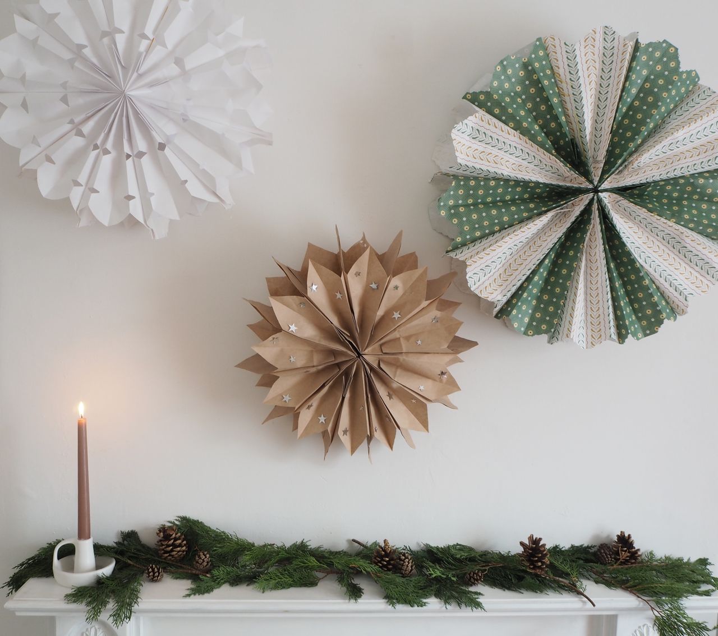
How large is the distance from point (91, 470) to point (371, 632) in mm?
564

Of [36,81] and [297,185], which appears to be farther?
[297,185]

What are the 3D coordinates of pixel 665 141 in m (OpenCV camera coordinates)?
(0.48, -0.27, 0.86)

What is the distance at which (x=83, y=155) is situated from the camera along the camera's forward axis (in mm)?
845

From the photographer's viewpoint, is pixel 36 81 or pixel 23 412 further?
pixel 23 412

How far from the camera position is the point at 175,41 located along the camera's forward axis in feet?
2.68

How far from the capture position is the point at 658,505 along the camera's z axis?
1013 millimetres

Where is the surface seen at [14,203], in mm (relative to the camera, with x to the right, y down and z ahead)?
(-590, -197, 945)

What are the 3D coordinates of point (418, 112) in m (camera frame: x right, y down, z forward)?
(0.10, -0.36, 0.97)

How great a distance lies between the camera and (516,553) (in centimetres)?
100

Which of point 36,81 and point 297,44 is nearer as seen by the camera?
point 36,81

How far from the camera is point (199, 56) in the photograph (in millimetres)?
815

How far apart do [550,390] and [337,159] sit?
1.85 feet

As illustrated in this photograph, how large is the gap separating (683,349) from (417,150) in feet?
2.00

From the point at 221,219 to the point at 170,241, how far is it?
3.8 inches

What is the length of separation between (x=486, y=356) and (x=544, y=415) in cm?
15

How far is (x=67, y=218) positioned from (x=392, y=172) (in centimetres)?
57

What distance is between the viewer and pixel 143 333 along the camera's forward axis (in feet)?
3.16

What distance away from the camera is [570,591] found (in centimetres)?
90

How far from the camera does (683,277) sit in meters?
0.90

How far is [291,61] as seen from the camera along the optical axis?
0.95 meters
